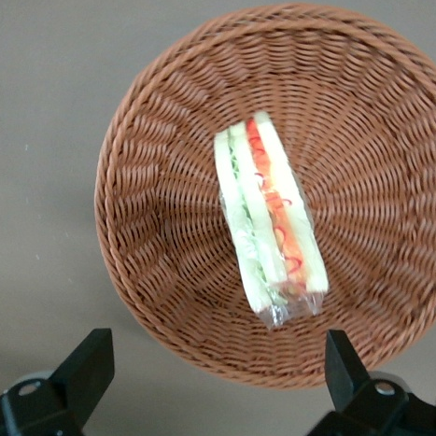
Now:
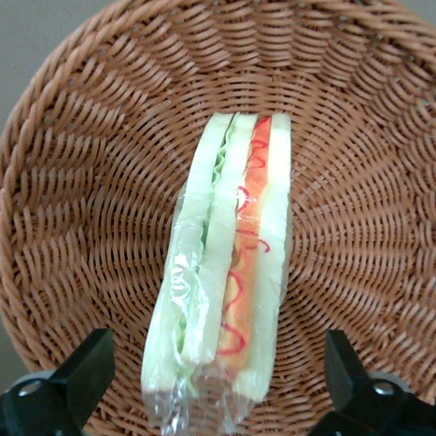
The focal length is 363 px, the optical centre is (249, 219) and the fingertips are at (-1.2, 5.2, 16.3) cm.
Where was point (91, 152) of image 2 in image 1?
[149, 200]
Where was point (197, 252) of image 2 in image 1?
[248, 224]
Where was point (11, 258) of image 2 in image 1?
[135, 289]
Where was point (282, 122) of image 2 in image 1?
[263, 118]
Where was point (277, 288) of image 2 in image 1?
[306, 222]
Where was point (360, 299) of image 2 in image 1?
[369, 241]
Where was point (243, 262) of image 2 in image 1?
[278, 217]
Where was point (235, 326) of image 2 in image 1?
[290, 255]
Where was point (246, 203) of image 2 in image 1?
[264, 182]
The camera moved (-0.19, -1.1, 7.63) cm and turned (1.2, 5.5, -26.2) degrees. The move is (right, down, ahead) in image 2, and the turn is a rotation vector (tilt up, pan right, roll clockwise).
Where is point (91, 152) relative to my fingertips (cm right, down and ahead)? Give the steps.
In image 1: (149, 200)
Lens distortion: small
Without the rotation = (149, 200) rotated by (-1.2, -5.5, 26.2) degrees = (130, 156)
Parallax in x = 130 - 91 = 39 px
Pixels from centre = 130 - 249 = -119 px
Depth = (focal length · move right - pixels from centre · move ahead) / parallax = (363 · (-0.19) - (-119) · 7.63) / 39 = (-68.97 - (-907.97)) / 39 = 839 / 39 = 21.5 cm
Right of the camera = (x - centre x) · depth / focal length = (91 - 249) · 21.5 / 363 = -9.4 cm
Down from the camera = (y - centre y) · depth / focal length = (152 - 219) · 21.5 / 363 = -4.0 cm
Offset = (right, down, depth) - fingertips = (-9.4, -4.0, 21.5) - (-1.2, 5.2, 16.3) = (-8.2, -9.2, 5.2) cm
Between the fingers? no
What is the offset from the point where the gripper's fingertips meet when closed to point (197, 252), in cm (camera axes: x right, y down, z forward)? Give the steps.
In image 1: (248, 224)
Lens distortion: small
Without the rotation = (248, 224) rotated by (-1.2, -5.5, 26.2) degrees = (210, 223)
Parallax in y = 223 - 252 = -29 px
Pixels from centre = 223 - 219 = 4 px
Depth = (focal length · move down - pixels from centre · move ahead) / parallax = (363 · (-1.1) - 4 · 7.63) / (-29) = (-399.3 - 30.52) / (-29) = -429.82 / (-29) = 14.8 cm
Right of the camera = (x - centre x) · depth / focal length = (197 - 249) · 14.8 / 363 = -2.1 cm
Down from the camera = (y - centre y) · depth / focal length = (252 - 219) · 14.8 / 363 = 1.3 cm
Offset = (right, down, depth) - fingertips = (-2.1, 1.3, 14.8) - (-1.2, 5.2, 16.3) = (-0.9, -3.9, -1.5) cm
Between the fingers? no
